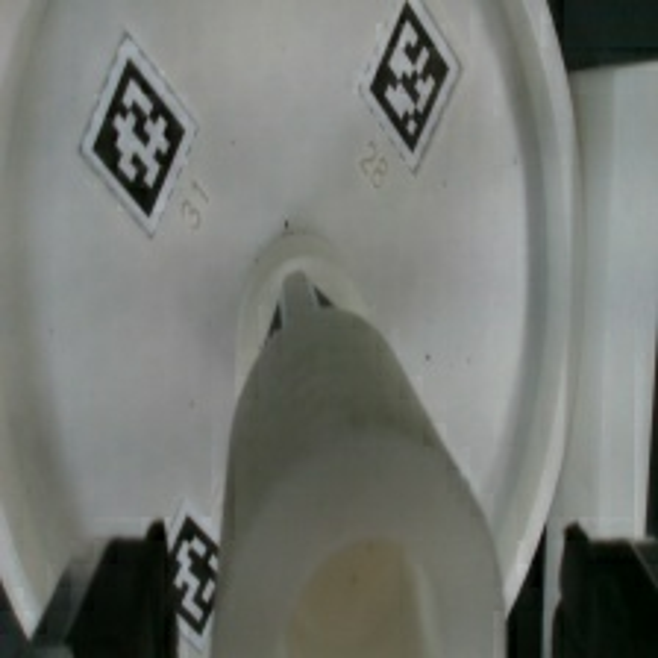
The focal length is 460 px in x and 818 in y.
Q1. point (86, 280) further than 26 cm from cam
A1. no

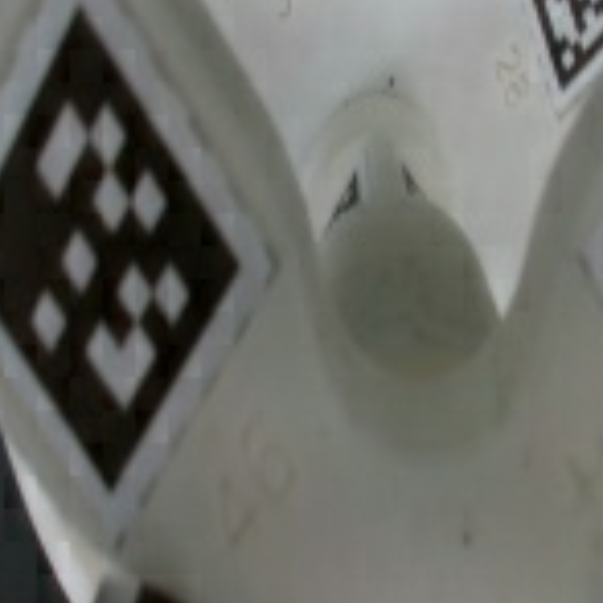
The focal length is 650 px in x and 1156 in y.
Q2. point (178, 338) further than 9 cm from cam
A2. no

